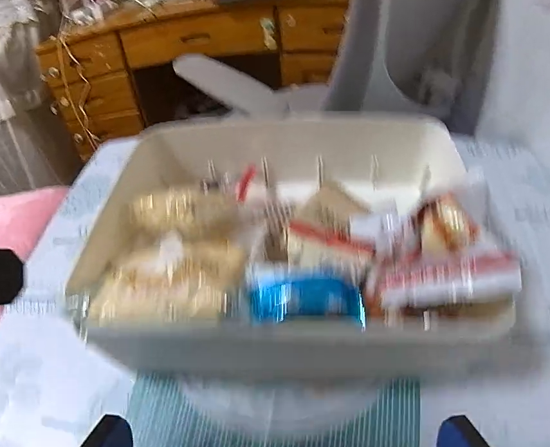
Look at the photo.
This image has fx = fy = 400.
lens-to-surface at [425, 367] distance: 252 mm
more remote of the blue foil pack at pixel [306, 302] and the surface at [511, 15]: the surface at [511, 15]
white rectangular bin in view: yes
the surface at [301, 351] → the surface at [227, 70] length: 521 mm
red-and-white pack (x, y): [444, 273]
